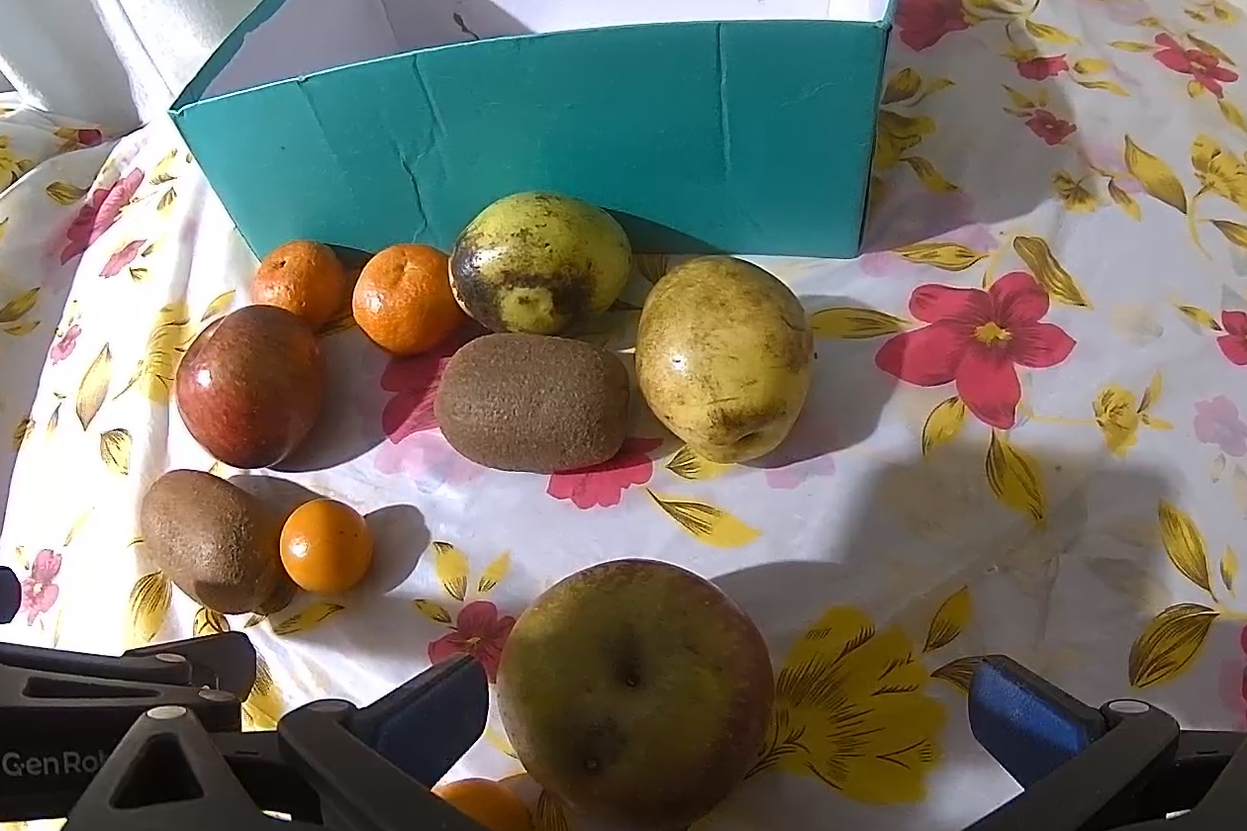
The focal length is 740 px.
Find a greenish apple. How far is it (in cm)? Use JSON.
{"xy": [634, 698], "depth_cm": 16.3}
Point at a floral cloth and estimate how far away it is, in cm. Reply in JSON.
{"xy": [1063, 510], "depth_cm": 23.7}
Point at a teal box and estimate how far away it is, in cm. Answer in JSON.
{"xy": [618, 125], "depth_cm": 23.1}
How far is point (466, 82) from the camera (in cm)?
21.2
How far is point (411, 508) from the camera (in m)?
0.244
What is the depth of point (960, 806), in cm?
19.5
